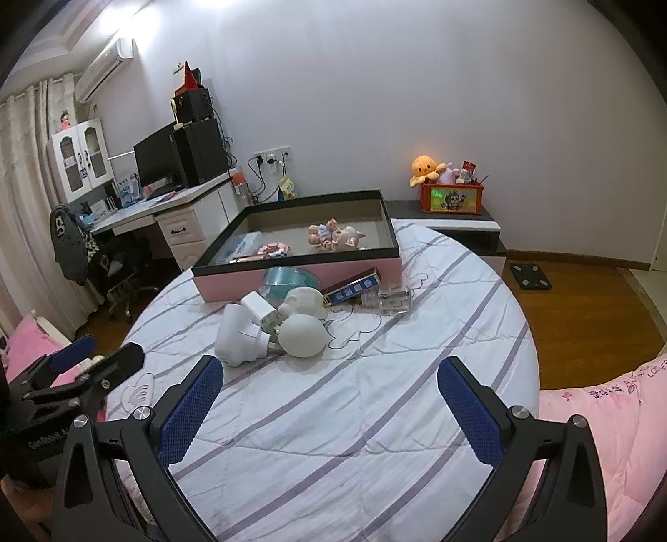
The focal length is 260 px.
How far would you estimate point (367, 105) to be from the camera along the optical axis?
112.4 cm

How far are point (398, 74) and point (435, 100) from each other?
24.1cm

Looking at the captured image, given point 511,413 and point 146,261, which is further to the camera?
point 146,261

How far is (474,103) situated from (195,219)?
1.61 meters

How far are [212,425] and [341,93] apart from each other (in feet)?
4.89

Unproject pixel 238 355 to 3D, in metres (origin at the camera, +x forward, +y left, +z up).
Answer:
(0.240, 0.090, -0.069)

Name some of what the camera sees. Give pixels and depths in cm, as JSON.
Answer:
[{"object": "striped bed cover", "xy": [375, 417], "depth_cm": 18.6}, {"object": "white charger", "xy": [259, 309], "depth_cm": 26.6}, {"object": "round matte ball", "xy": [302, 336], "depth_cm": 24.1}, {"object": "pink box", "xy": [259, 283], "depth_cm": 32.2}]

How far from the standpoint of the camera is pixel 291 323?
246 mm

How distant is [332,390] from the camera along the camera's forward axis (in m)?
0.21

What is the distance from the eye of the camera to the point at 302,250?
42.1 centimetres

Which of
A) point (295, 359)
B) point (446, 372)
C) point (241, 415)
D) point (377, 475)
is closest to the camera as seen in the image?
point (446, 372)

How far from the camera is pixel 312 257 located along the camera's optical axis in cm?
29.7

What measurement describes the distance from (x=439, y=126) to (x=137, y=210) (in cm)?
188.1

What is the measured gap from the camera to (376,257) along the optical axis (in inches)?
11.39

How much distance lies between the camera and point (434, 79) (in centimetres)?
94.4

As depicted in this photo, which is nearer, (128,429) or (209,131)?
(128,429)

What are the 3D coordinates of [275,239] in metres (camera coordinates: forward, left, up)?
(0.474, 0.099, 0.088)

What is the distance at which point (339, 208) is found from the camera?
19.17 inches
